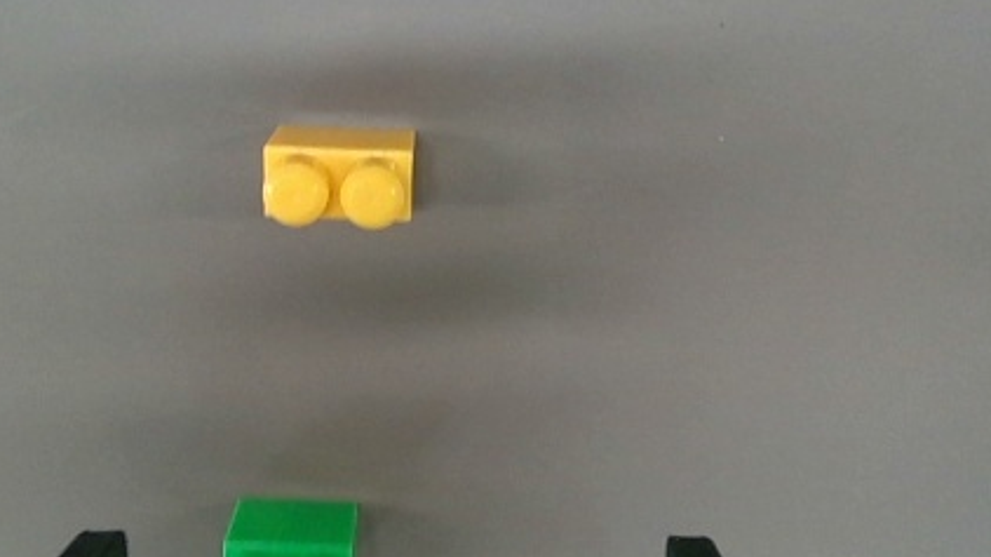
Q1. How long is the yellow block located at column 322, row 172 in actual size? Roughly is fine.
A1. approx. 6 cm

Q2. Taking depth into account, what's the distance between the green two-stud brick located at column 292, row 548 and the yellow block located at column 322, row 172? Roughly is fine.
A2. approx. 20 cm

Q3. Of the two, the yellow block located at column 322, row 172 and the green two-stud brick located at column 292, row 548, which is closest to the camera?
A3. the yellow block

